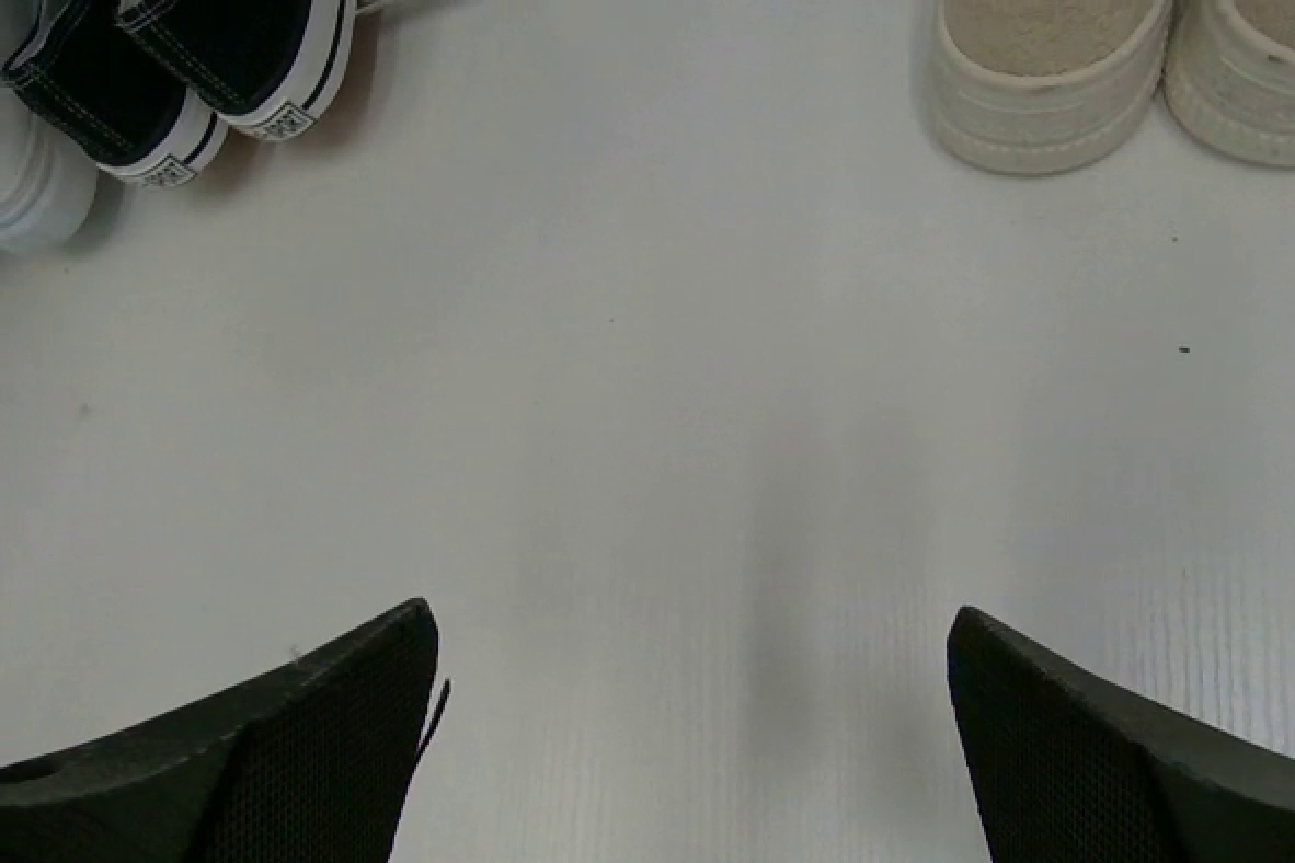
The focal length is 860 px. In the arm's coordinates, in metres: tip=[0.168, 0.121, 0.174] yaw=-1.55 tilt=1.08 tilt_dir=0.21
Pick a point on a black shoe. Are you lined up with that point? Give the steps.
Black shoe: pixel (79, 75)
Going straight down, the gripper lands at: (846, 651)
Offset right in the picture ~ -0.291 m
Offset up in the picture ~ 0.228 m
Picture right, in the arm's axes = (cos(yaw), sin(yaw)) = (cos(-1.55), sin(-1.55)) = (0.021, -1.000)
Picture up, in the arm's axes = (-sin(yaw), cos(yaw)) = (1.000, 0.021)
Move = offset right * picture right + offset up * picture up = -0.291 * (0.021, -1.000) + 0.228 * (1.000, 0.021) = (0.222, 0.296) m
New position = tip + move = (0.168, 0.121) + (0.222, 0.296) = (0.390, 0.417) m
Length of the move = sqrt(0.222**2 + 0.296**2) = 0.370 m
Lined up (within 0.02 m)? 0.370 >= 0.02, so no
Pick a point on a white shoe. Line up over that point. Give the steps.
White shoe: pixel (1039, 86)
Going straight down, the gripper lands at: (846, 651)
Offset right in the picture ~ 0.072 m
Offset up in the picture ~ 0.175 m
Picture right, in the arm's axes = (cos(yaw), sin(yaw)) = (cos(-1.55), sin(-1.55)) = (0.021, -1.000)
Picture up, in the arm's axes = (-sin(yaw), cos(yaw)) = (1.000, 0.021)
Move = offset right * picture right + offset up * picture up = 0.072 * (0.021, -1.000) + 0.175 * (1.000, 0.021) = (0.177, -0.068) m
New position = tip + move = (0.168, 0.121) + (0.177, -0.068) = (0.345, 0.053) m
Length of the move = sqrt(0.177**2 + (-0.068)**2) = 0.190 m
Lined up to begin with (within 0.02 m)? 0.190 >= 0.02, so no
